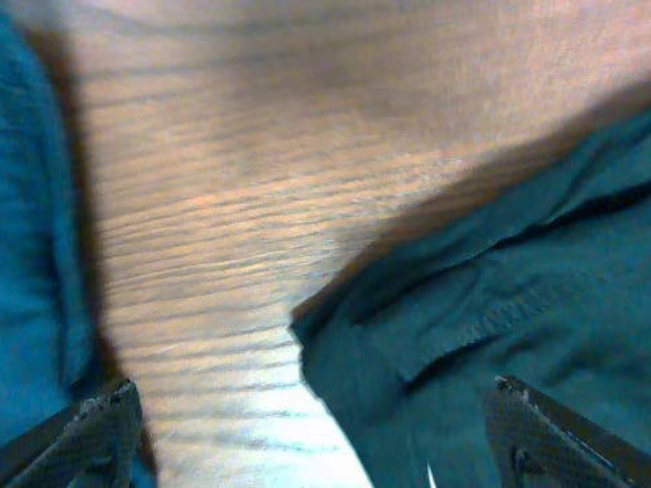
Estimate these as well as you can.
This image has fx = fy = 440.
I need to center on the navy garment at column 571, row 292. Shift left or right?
Right.
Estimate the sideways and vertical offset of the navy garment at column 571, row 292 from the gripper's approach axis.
Right 0.113 m, down 0.031 m.
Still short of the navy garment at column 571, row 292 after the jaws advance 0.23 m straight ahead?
No.
